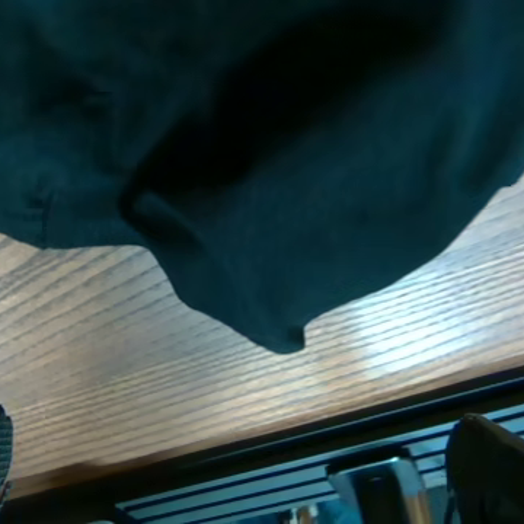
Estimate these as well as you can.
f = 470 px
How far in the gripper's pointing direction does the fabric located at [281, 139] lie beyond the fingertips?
62 mm

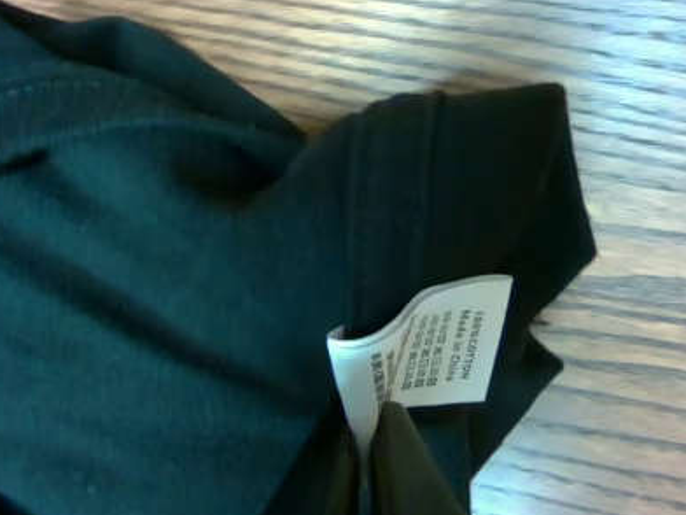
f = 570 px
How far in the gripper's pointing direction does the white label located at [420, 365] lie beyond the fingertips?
6 mm

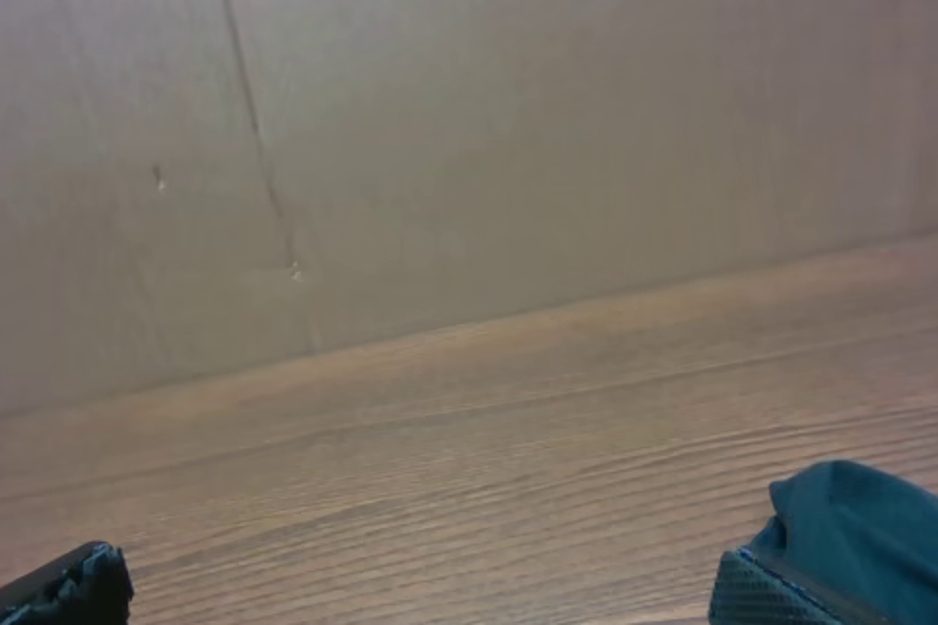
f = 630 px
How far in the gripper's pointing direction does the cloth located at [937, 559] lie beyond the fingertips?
128 mm

